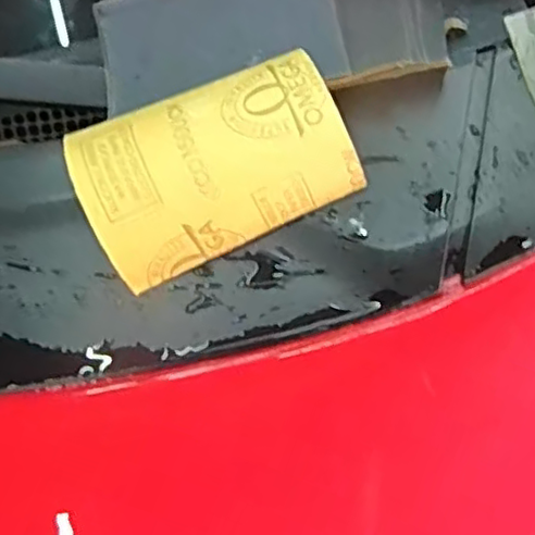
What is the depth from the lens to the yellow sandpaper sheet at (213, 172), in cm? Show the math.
Edges: (87, 221), (335, 105)
Physical size across the line of sight ≈ 14.8 cm
Apparent size = √((335 - 87)² + (221 - 105)²) = 274 px
Focal length ≈ 700 px
Depth = focal length · physical size / apparent size = 700 · 14.8 / 274 = 37.8 cm
